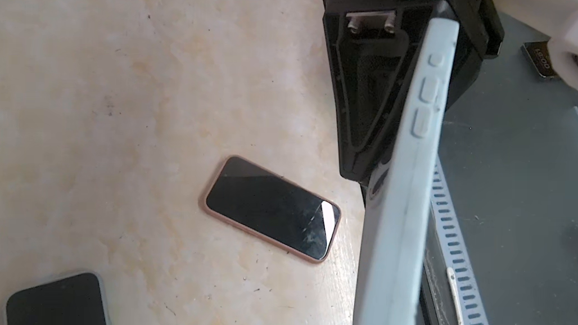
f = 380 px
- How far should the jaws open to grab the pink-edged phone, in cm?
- 7.2 centimeters or so.
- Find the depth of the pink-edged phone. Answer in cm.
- Around 43.4 centimeters.
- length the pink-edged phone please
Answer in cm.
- I make the pink-edged phone about 15.0 centimeters.
